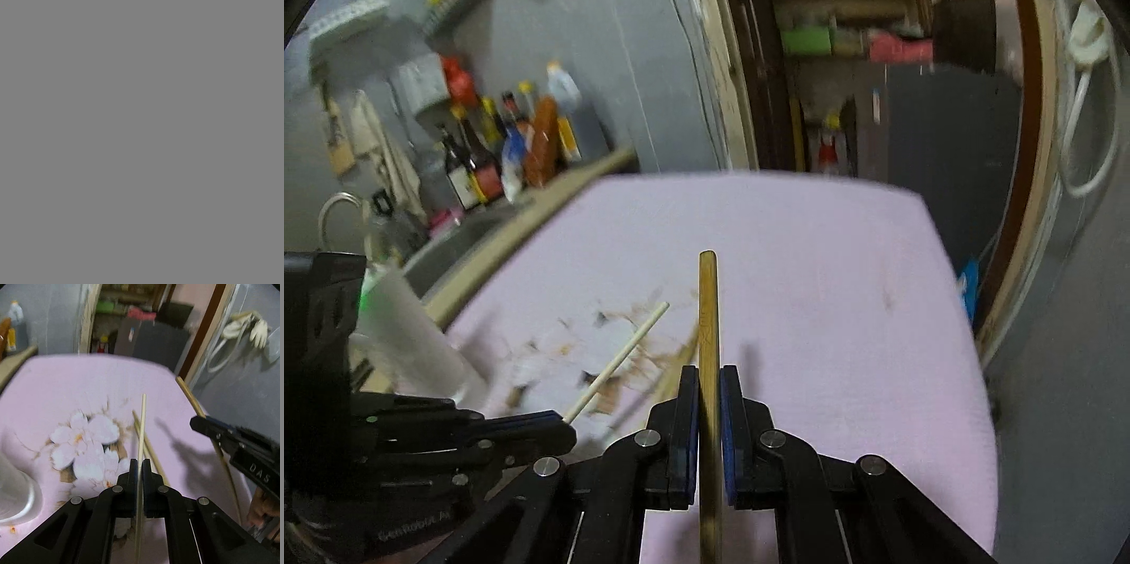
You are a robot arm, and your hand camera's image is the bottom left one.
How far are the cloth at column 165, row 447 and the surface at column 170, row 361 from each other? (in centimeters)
115
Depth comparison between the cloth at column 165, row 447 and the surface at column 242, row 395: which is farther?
surface at column 242, row 395
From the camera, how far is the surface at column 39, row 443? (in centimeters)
14
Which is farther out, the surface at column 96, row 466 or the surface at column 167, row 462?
surface at column 167, row 462
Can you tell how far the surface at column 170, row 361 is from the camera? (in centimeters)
113
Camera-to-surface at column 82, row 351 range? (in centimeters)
52
